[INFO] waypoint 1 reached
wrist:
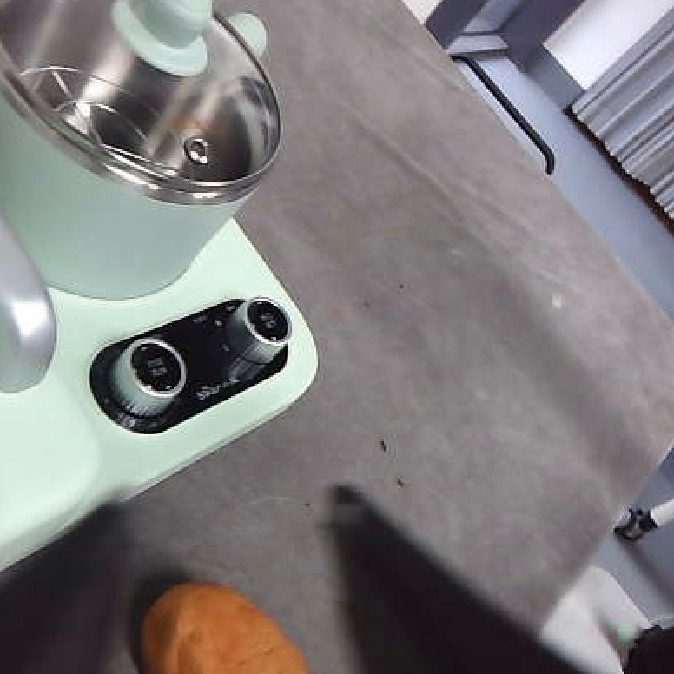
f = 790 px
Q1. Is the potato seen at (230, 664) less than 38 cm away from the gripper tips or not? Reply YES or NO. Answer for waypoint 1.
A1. YES.

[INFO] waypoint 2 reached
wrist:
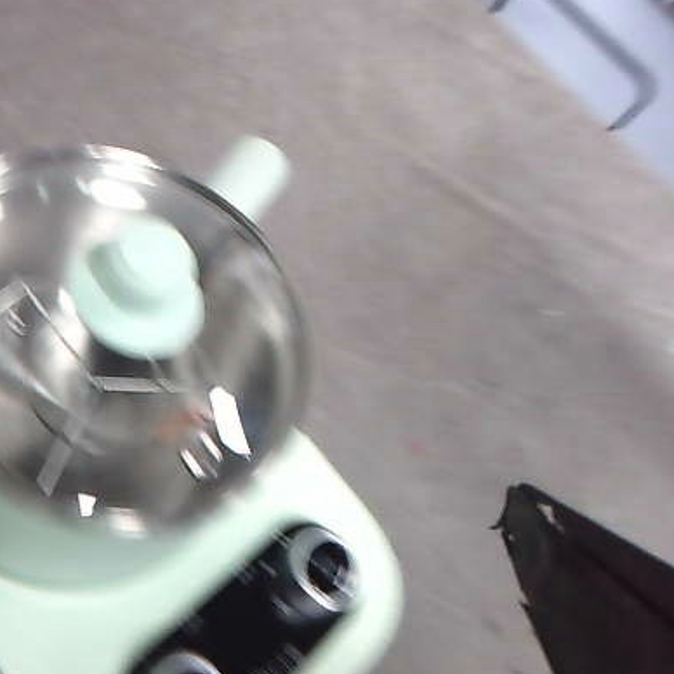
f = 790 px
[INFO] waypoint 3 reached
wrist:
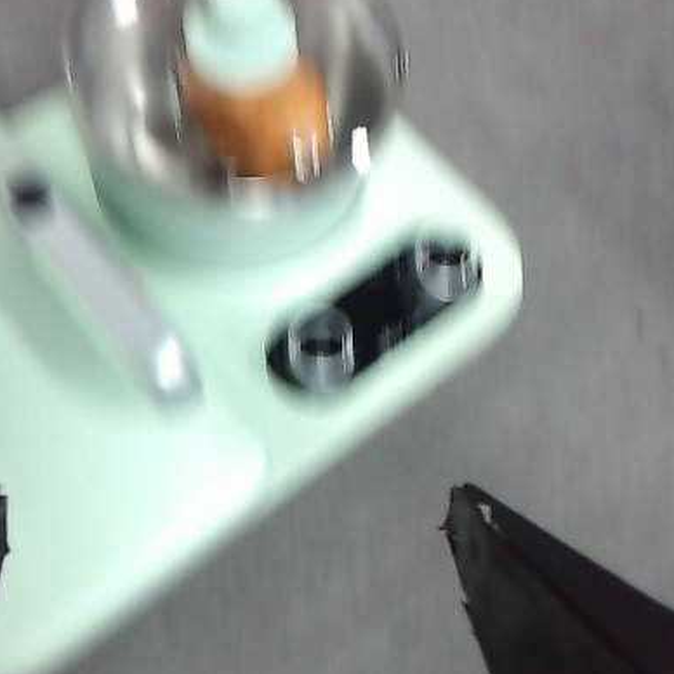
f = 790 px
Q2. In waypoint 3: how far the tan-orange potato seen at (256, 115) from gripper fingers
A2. About 26.2 cm.

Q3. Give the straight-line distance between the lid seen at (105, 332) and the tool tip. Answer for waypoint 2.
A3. About 16.1 cm.

